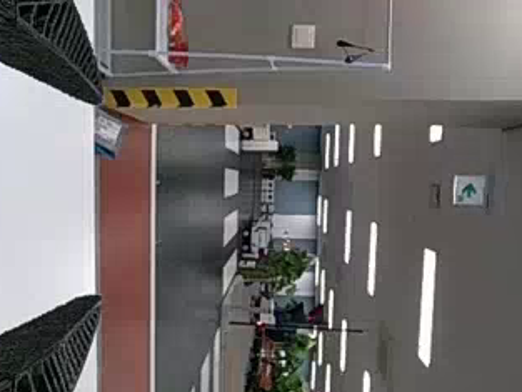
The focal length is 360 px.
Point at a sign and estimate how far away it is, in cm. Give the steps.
Position in the image: (471, 184)
Edge pixels: (454, 190), (486, 190)
Size in pixels = 486 - 454 = 32 px
True size ≈ 23.6 cm
Distance = focal length · true size / size in pixels = 360 · 23.6 / 32 = 265.5 cm
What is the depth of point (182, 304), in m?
4.21
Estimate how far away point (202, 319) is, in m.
5.15
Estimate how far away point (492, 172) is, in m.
2.80
